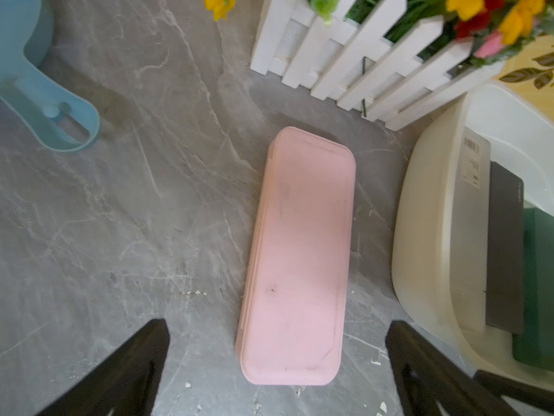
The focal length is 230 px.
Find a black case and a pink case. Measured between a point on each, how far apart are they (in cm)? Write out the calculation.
Black case: pixel (503, 245), depth ≈ 29.2 cm
Pink case: pixel (298, 259), depth ≈ 20.1 cm
Offset across the image ≈ 26.7 cm
Depth offset = 29.2 − 20.1 = 9.1 cm
Distance = √(offset across the image² + depth offset²) = √(26.7² + 9.1²) = 28.2 cm
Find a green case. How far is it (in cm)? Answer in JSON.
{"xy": [543, 288], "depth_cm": 29.9}
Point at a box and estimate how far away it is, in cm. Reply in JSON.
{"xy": [421, 223], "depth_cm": 22.9}
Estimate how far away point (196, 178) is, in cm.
21.2
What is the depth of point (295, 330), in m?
0.190
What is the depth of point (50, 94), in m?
0.162
